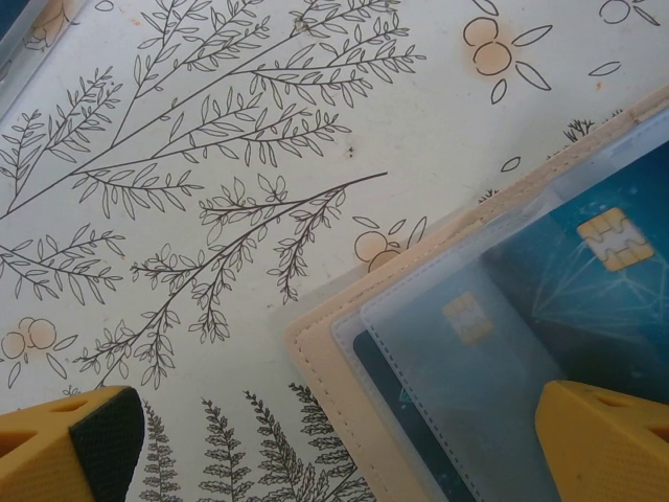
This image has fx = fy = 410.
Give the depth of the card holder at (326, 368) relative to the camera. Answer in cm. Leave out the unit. 10.9
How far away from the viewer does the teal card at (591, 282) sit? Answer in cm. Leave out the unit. 9.1
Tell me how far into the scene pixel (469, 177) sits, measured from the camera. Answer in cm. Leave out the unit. 10.7
